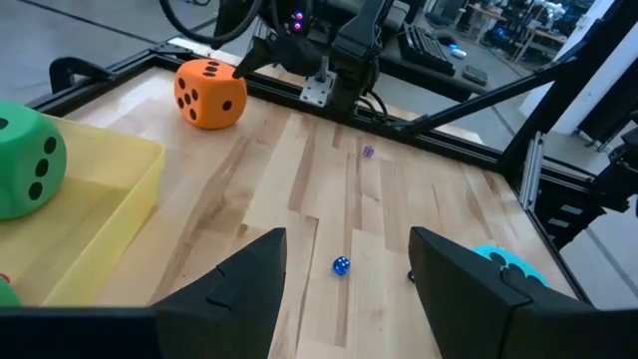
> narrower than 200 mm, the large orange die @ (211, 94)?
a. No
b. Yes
b.
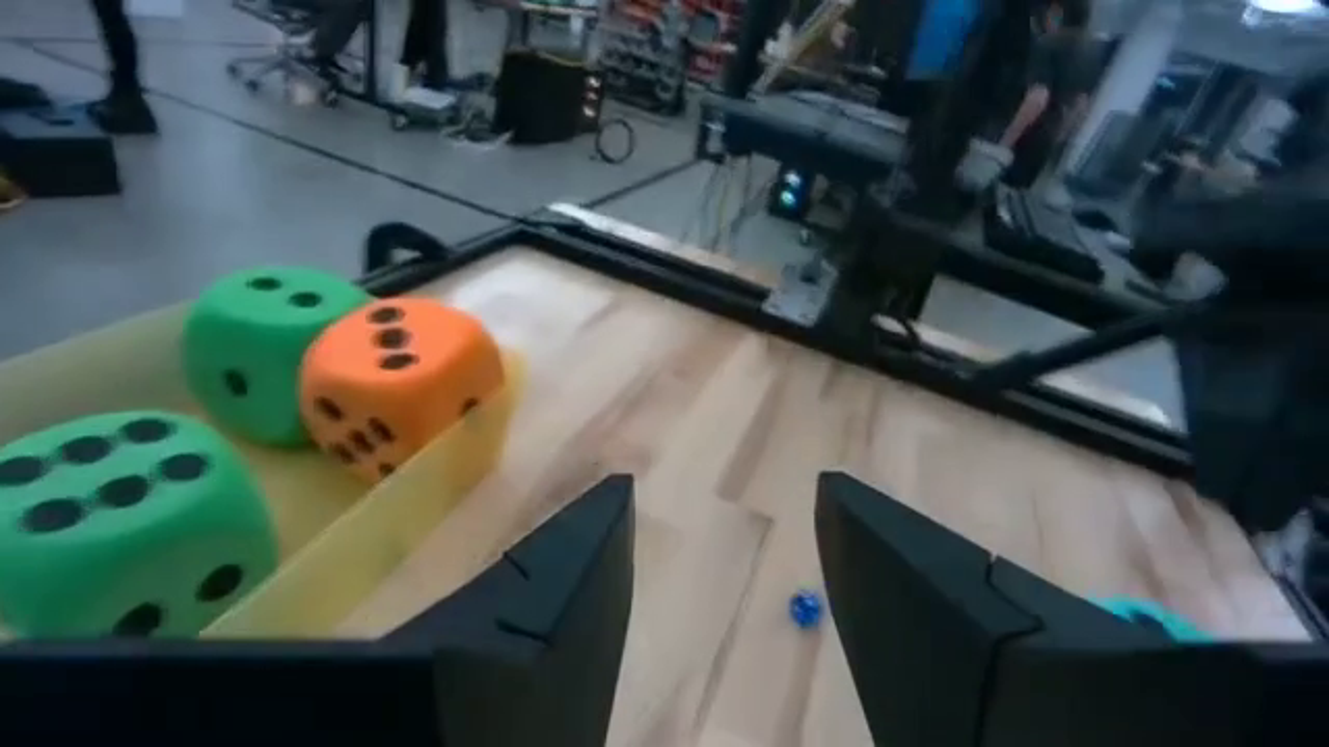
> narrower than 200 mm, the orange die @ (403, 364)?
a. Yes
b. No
a.
